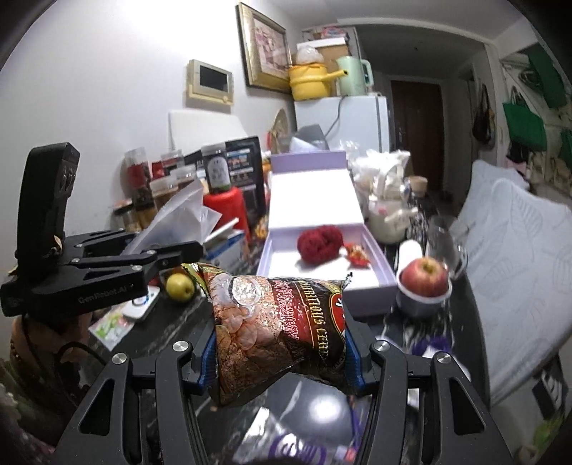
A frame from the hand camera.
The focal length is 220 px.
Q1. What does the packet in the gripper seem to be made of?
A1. Shiny plastic film

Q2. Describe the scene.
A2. A gripper holds a shiny printed packet above a cluttered dark table. On the table are an open box, jars, fruit and plastic bags. Behind it are a white wall with a framed picture and a doorway leading to a dark door.

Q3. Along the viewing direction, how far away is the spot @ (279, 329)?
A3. 8.7 centimeters

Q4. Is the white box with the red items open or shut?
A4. Open, lid raised

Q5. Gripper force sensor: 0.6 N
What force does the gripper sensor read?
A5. The gripper force sensor reads 0.6 N.

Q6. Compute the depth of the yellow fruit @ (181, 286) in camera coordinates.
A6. 37.7 centimeters

